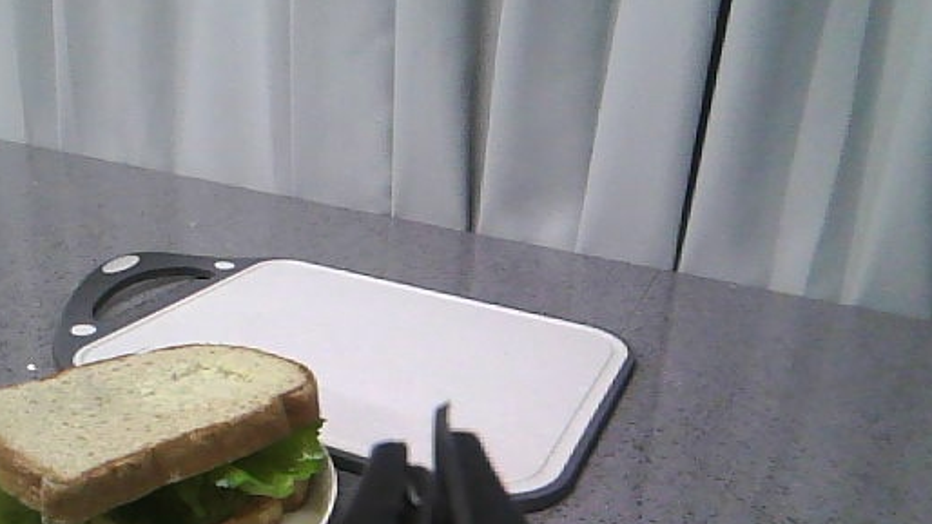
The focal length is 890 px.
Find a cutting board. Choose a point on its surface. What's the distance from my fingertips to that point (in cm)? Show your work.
Where the fingertips would meet: pixel (434, 507), depth ≈ 11.7 cm
Cutting board: pixel (394, 350), depth ≈ 58.4 cm
Forward = object depth − fingertip depth = 58.4 − 11.7 = 46.7 cm
Right of the fingertips ≈ -1.4 cm
Down from the fingertips ≈ 2.6 cm
Distance = √(forward² + right² + down²) = √(46.7² + (-1.4)² + 2.6²) = 46.8 cm
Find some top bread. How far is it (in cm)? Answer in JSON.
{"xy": [77, 441], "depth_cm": 34.0}
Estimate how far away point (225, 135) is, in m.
0.954
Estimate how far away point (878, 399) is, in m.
0.580
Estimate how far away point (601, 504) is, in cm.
44.5
